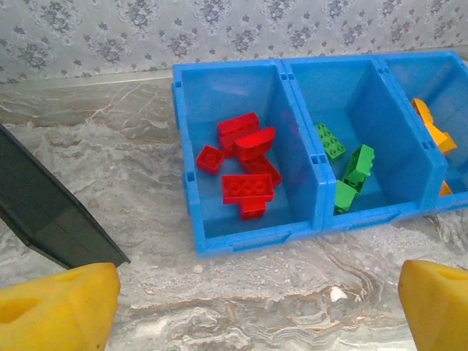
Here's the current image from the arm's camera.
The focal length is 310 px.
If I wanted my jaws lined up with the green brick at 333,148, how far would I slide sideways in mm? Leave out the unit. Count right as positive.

+120

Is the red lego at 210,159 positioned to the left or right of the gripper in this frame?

left

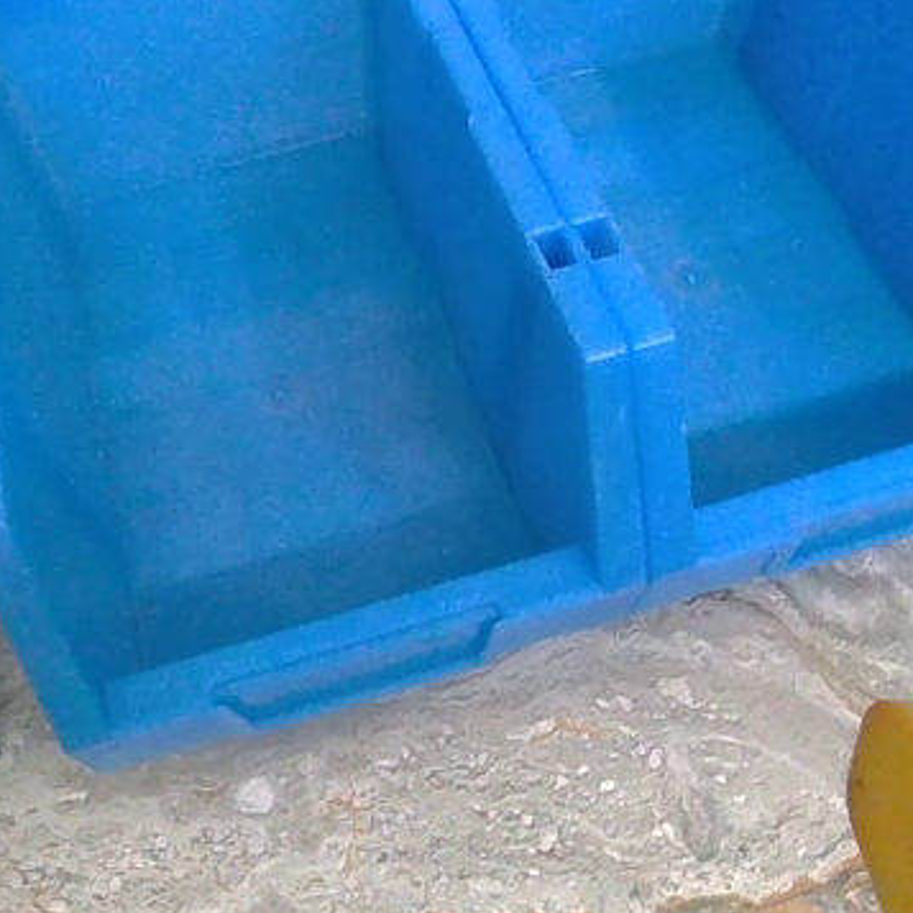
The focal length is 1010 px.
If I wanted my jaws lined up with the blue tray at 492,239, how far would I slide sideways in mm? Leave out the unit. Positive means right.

+39

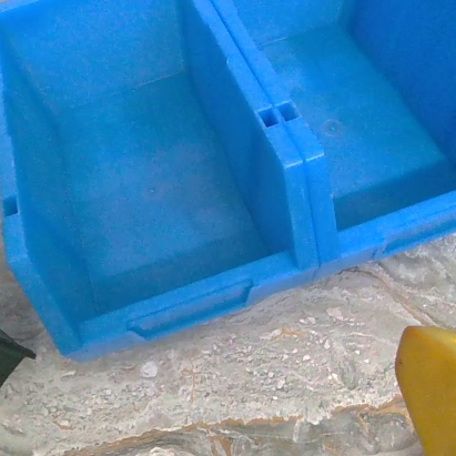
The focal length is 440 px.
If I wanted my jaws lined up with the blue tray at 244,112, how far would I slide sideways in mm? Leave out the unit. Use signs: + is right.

+38

